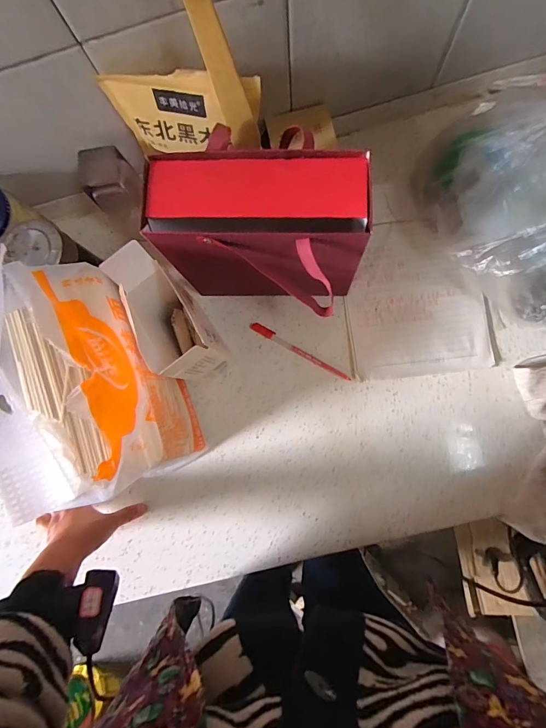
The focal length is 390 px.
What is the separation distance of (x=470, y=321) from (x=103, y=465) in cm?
49.0

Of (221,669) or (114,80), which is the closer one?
(221,669)

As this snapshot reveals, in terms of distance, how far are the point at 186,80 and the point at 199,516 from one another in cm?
52.2

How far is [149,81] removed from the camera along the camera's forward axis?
385mm

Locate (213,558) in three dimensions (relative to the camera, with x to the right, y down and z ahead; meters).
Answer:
(-0.083, 0.272, 0.542)

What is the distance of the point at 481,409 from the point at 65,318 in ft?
1.721

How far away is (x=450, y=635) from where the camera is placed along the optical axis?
296 millimetres

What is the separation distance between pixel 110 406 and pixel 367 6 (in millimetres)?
482

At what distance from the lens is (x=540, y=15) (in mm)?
468

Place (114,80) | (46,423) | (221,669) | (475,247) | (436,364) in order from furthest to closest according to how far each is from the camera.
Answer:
1. (436,364)
2. (475,247)
3. (114,80)
4. (46,423)
5. (221,669)

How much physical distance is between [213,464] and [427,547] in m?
0.913

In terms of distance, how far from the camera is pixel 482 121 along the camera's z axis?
433 mm

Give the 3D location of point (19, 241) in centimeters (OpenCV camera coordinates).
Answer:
(-29.2, -14.2, 44.7)

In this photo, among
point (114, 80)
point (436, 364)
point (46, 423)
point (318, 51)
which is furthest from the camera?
point (436, 364)

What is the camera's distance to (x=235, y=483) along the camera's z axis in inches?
21.47

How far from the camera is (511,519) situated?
0.515 metres

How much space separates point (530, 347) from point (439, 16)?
0.415 meters

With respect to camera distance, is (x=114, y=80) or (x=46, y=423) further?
(x=114, y=80)

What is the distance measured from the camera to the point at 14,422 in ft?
1.106

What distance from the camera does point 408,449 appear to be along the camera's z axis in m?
0.535

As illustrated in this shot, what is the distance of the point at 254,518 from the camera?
540 millimetres

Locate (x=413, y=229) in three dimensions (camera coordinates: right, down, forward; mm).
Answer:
(201, -193, 553)
